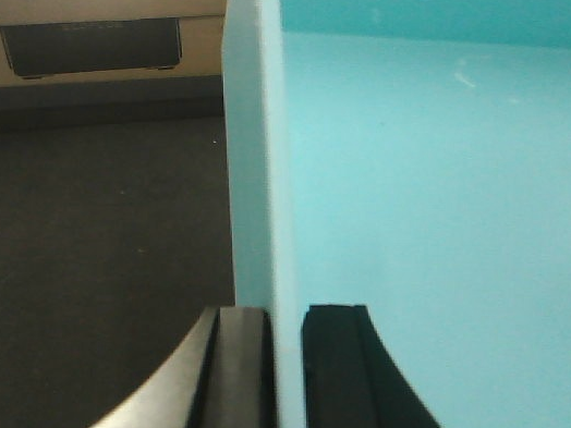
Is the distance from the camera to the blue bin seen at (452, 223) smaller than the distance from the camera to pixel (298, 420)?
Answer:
No
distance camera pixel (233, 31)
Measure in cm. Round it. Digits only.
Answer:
18
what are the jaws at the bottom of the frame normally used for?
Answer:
gripping and holding objects
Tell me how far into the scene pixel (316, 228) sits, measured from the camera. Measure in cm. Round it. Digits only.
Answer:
22
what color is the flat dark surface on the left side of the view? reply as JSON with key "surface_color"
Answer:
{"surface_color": "dark grey-brown"}
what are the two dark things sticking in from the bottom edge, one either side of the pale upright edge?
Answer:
gripper fingers
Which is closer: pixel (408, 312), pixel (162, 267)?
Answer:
pixel (408, 312)
